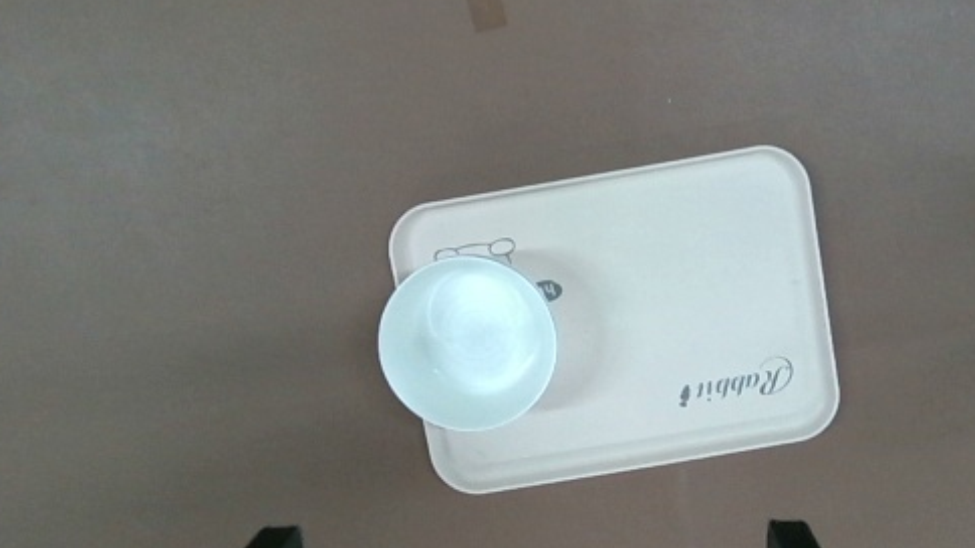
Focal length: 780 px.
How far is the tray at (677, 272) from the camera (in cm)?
58.5
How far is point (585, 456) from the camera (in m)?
0.587
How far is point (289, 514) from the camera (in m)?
0.594
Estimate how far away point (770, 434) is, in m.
0.583
